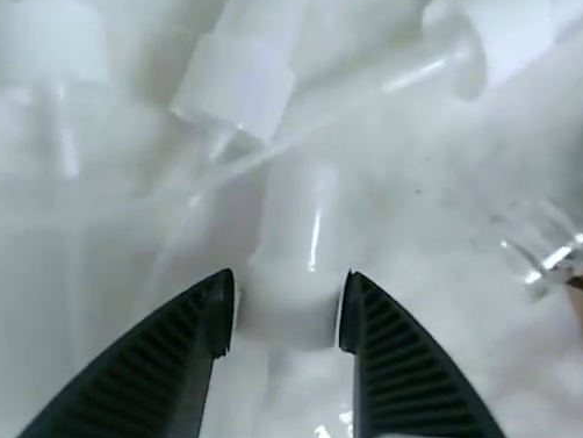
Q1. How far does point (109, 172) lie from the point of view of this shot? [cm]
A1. 13.1

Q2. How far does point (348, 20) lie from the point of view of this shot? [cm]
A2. 13.5

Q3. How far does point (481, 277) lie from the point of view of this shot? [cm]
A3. 13.8

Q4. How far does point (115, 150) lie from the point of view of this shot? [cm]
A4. 13.1

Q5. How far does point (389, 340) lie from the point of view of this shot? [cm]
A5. 10.7

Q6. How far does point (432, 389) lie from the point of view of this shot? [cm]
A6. 9.4

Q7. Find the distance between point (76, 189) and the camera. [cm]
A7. 13.0

